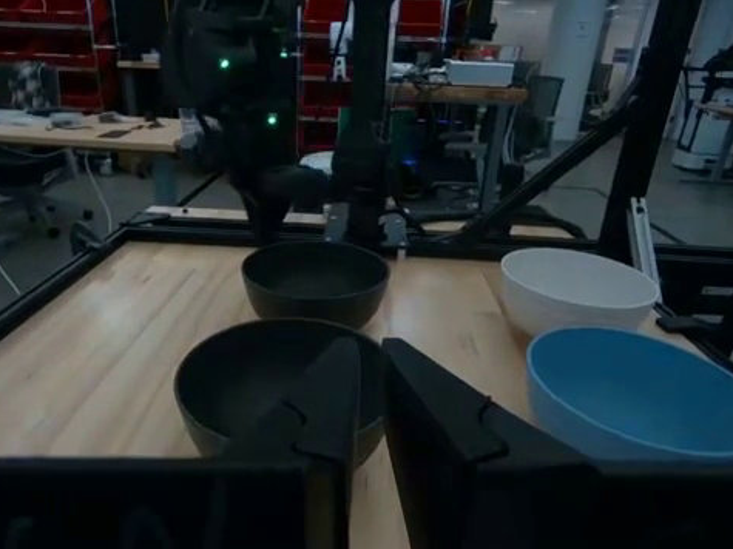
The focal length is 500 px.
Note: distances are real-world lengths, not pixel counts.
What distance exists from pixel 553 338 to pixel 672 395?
101 millimetres

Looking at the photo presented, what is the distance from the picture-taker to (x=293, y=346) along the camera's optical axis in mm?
404

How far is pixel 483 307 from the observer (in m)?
0.618

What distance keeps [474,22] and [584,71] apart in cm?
158.2

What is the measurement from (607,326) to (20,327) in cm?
58.3

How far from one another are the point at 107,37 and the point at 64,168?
1.730 meters

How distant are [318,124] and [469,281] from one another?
410.5 centimetres

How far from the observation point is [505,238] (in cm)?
79.8

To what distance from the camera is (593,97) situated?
4.892m

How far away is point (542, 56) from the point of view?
462.2 cm

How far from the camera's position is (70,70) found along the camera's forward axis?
430.6cm

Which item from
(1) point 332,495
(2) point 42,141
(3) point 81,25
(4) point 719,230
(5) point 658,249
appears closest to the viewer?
(1) point 332,495

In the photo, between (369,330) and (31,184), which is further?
(31,184)

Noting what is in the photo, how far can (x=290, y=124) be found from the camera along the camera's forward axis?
0.483m

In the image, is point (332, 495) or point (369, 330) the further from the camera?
point (369, 330)

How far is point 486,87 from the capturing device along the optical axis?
2.377 meters

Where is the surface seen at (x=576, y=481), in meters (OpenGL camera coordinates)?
(0.016, -0.016, -0.040)

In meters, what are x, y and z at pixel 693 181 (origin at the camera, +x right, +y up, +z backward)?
(3.051, 0.873, -4.867)

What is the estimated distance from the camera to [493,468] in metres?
0.057

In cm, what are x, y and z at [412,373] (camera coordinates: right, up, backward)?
(0.8, -1.7, -8.6)

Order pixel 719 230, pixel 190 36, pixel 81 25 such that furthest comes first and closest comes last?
1. pixel 81 25
2. pixel 719 230
3. pixel 190 36

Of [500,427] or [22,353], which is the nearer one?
[500,427]

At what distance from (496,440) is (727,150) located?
571.7 cm
